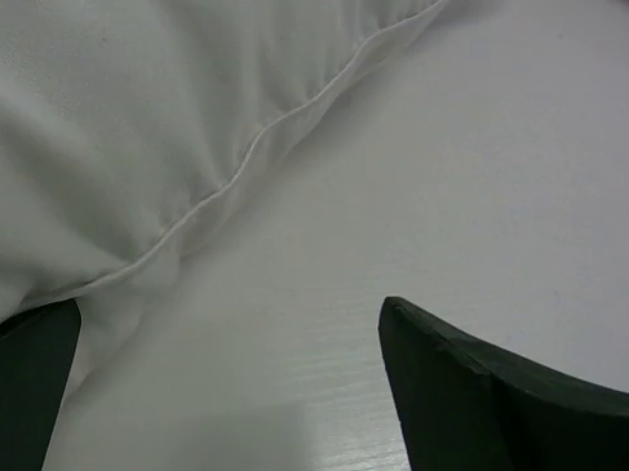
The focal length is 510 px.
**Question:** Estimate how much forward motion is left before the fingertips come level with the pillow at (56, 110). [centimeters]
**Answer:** 0.8

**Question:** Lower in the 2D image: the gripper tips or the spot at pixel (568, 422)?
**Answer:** the spot at pixel (568, 422)

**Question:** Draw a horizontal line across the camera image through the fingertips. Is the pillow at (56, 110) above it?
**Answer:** yes

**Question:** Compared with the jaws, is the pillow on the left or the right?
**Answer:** left

